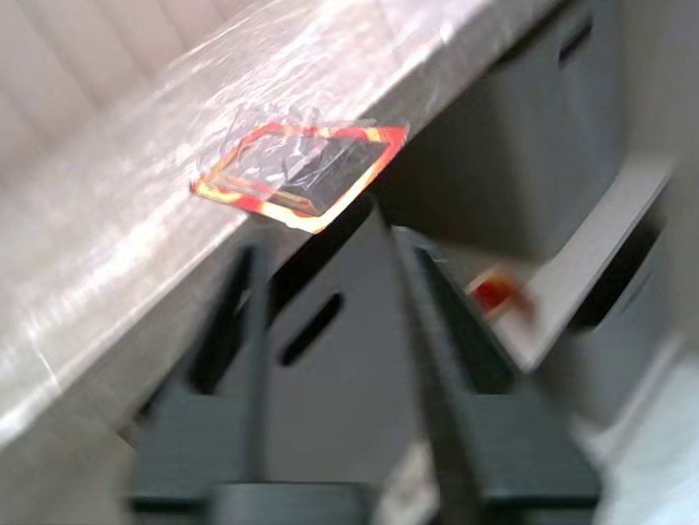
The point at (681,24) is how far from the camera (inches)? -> 25.7
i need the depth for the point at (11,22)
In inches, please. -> 22.0
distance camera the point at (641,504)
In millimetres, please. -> 899
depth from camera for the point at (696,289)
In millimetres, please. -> 910
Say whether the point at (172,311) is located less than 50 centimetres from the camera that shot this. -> Yes
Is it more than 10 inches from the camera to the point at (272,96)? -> Yes
